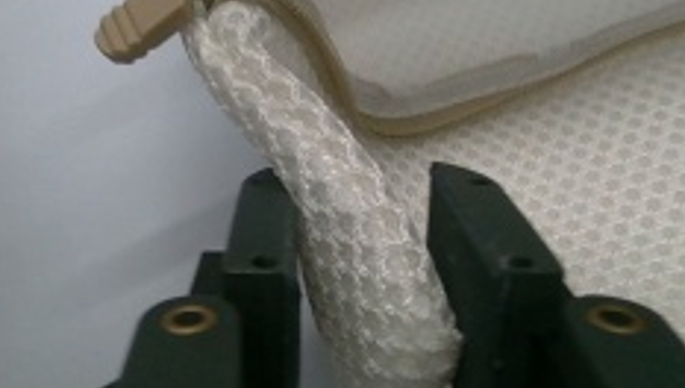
closest to cam between the spot at (213, 324) and the spot at (660, 24)? Answer: the spot at (213, 324)
i need the depth for the spot at (36, 213)
In cm, please. Answer: Estimated at 13.9 cm.
Find the depth of the spot at (219, 177). In cm, please. Answer: I'd estimate 14.1 cm.
How far into the scene is the spot at (577, 171), counting from the camera? In cm, please. Answer: 12.2 cm, roughly.
